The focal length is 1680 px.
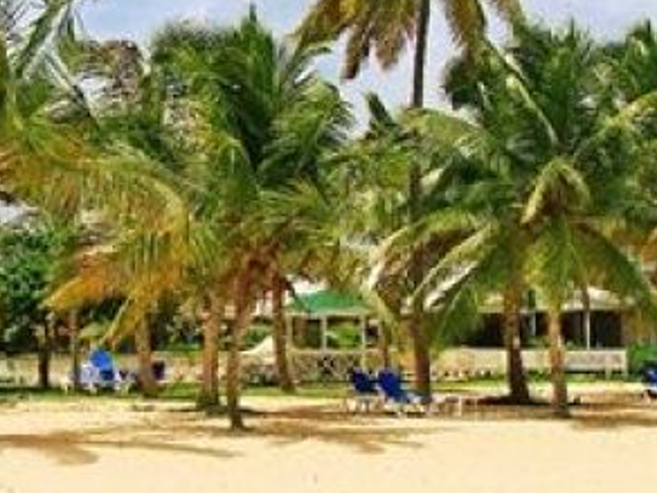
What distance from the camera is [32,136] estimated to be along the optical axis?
18.8 metres

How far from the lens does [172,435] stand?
21.3 meters

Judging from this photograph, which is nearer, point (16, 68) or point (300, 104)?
point (16, 68)

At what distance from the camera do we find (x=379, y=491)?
15626mm

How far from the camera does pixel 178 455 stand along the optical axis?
729 inches

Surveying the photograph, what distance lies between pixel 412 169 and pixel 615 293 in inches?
159

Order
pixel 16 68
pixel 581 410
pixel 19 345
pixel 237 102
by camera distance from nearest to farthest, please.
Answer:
pixel 16 68 → pixel 237 102 → pixel 581 410 → pixel 19 345

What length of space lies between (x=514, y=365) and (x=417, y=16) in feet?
20.5

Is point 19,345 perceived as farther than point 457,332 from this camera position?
Yes

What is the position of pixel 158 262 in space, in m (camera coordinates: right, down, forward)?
(-2.12, 0.20, 20.97)

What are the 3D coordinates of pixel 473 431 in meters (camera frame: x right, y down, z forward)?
(1.92, 2.46, 22.87)

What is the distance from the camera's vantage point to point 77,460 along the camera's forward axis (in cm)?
1770

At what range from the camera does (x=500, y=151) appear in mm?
25747

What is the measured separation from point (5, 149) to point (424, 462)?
600 cm

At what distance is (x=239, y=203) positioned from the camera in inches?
868

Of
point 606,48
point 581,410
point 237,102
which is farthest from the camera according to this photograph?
point 606,48

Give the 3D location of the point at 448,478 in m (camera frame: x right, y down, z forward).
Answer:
(1.18, 2.29, 17.00)

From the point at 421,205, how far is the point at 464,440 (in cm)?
723

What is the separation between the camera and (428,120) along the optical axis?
2599 cm

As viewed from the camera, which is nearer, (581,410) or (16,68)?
(16,68)

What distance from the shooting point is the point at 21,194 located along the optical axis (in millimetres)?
20621

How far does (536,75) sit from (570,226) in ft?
8.12

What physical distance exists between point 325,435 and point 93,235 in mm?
11312
